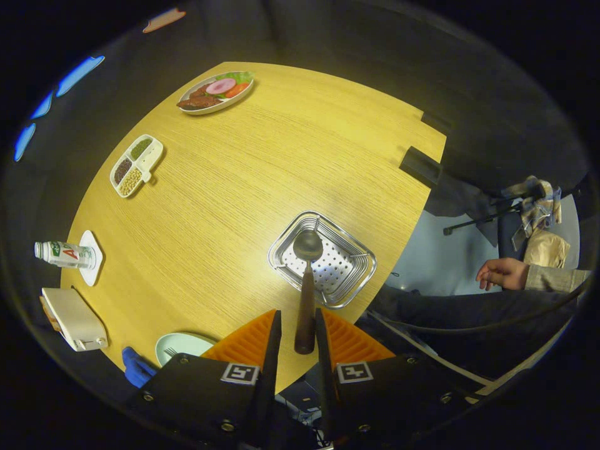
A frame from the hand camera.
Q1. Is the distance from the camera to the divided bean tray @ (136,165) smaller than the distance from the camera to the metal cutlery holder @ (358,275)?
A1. No

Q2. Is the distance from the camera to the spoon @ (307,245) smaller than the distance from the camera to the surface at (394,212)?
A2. Yes

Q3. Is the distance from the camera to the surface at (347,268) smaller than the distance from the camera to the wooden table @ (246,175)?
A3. Yes

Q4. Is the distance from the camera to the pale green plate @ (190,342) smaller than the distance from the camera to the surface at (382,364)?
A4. No

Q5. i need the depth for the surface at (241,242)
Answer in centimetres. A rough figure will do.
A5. 30 centimetres

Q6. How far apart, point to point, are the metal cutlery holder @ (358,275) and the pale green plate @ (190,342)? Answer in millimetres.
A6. 304 millimetres

